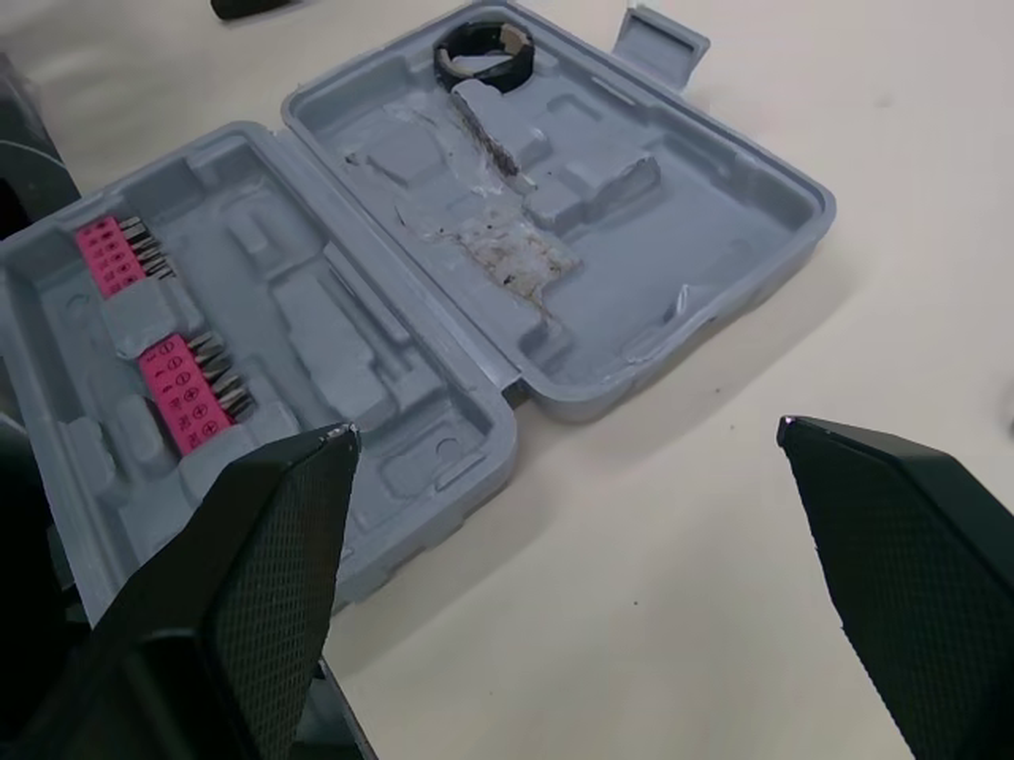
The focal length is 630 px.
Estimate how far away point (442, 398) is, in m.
0.190
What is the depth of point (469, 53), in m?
0.288
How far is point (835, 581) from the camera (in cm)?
8.8
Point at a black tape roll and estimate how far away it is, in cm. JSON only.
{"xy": [477, 38], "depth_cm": 28.9}
